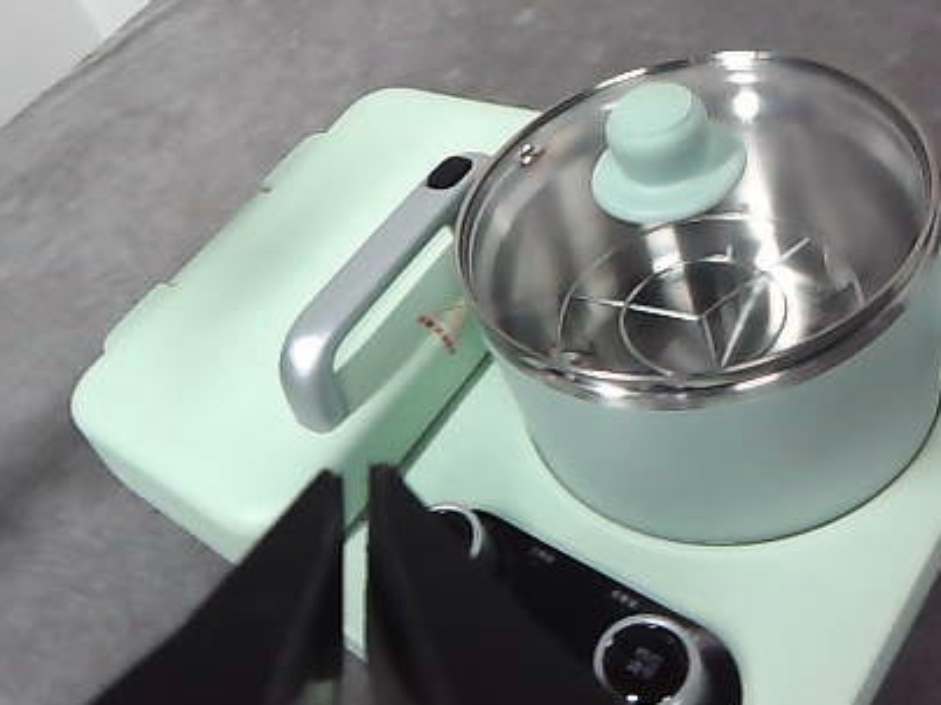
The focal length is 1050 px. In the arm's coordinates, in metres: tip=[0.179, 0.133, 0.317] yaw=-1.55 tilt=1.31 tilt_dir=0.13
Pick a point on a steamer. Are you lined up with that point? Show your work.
Steamer: pixel (703, 302)
Going straight down, the gripper lands: below the image
Offset right in the image ≈ 0.059 m
Offset up in the image ≈ 0.198 m
Image right, in the arm's axes = (cos(yaw), sin(yaw)) = (cos(-1.55), sin(-1.55)) = (0.021, -1.000)
Image up, in the arm's axes = (-sin(yaw), cos(yaw)) = (1.000, 0.021)
Move = offset right * image right + offset up * image up = 0.059 * (0.021, -1.000) + 0.198 * (1.000, 0.021) = (0.199, -0.055) m
New position = tip + move = (0.179, 0.133) + (0.199, -0.055) = (0.378, 0.078) m
Distance to move = sqrt(0.199^2 + (-0.055)^2) = 0.206 m
Lined up (within 0.02 m)? 0.206 >= 0.02, so no
